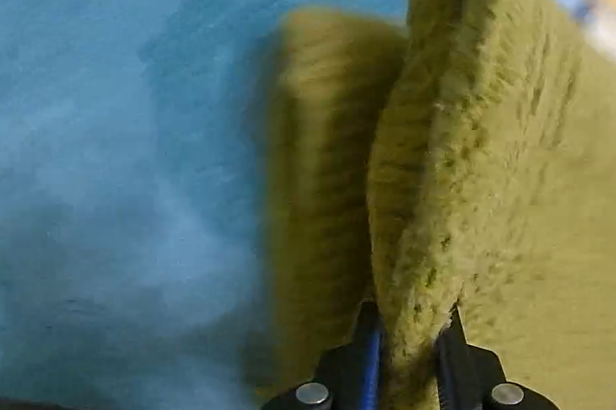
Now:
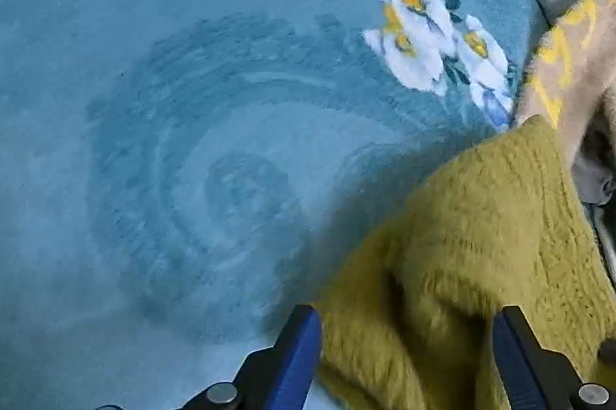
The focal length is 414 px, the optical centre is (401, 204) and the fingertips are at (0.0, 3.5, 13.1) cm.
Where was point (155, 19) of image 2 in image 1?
out of view
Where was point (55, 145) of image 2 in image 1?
[114, 91]
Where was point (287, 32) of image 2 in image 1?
out of view
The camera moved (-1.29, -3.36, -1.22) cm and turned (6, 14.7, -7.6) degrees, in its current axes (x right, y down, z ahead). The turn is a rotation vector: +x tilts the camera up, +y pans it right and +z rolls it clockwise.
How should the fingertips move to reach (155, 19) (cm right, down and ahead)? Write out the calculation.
Match in image 1: out of view, so can't triangulate
Depth: about 17.5 cm
Right of the camera: about -13.0 cm
Down from the camera: about -9.8 cm
From the fingertips = (right, down, depth) - fingertips = (-13.0, -9.8, 17.5) - (0.0, 3.5, 13.1) = (-13.0, -13.3, 4.4) cm
Is that point where the fingertips would close? no
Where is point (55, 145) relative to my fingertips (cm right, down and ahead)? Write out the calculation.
Match in image 1: (114, 91)
Lens distortion: too large to triangulate
Depth: about 13.9 cm
Right of the camera: about -15.9 cm
Down from the camera: about -2.7 cm
From the fingertips = (right, down, depth) - fingertips = (-15.9, -2.7, 13.9) - (0.0, 3.5, 13.1) = (-15.9, -6.2, 0.8) cm
Is that point where the fingertips would close? no
